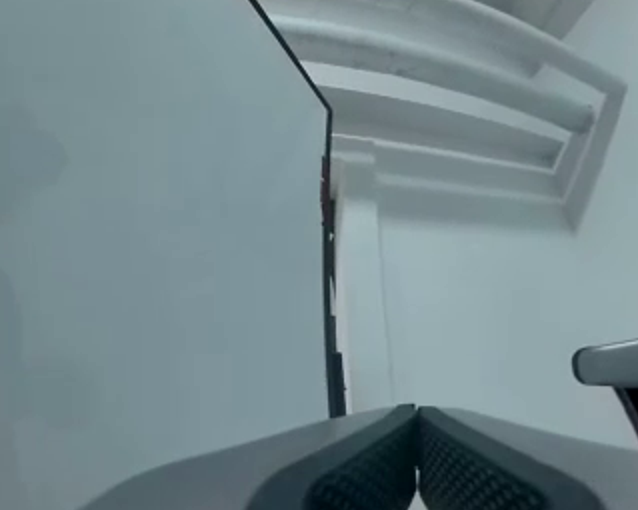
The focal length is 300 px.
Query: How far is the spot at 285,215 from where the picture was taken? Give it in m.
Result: 0.501 m
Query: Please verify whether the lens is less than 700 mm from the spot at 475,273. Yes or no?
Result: no
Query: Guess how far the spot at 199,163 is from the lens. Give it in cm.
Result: 36.5 cm
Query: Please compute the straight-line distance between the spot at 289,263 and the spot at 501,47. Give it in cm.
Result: 96.4 cm
